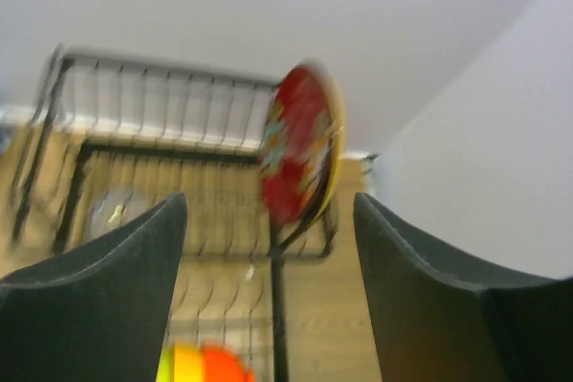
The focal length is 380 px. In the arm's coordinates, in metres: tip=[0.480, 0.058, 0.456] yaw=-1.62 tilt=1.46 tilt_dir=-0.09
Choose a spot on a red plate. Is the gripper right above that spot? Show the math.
Red plate: at (298, 125)
Going straight down, the gripper lands at: (184, 343)
Gap right in the picture ≈ 0.069 m
Gap up in the picture ≈ 0.166 m
Picture right, in the arm's axes = (cos(yaw), sin(yaw)) = (cos(-1.62), sin(-1.62)) = (-0.049, -0.999)
Picture up, in the arm's axes = (-sin(yaw), cos(yaw)) = (0.999, -0.049)
Move = gap right · picture right + gap up · picture up = 0.069 · (-0.049, -0.999) + 0.166 · (0.999, -0.049) = (0.162, -0.077) m
New position = tip + move = (0.480, 0.058) + (0.162, -0.077) = (0.642, -0.019) m
Length of the move = √(0.162² + (-0.077)²) = 0.179 m
Lined up (within 0.02 m)? 0.179 ≥ 0.02, so no
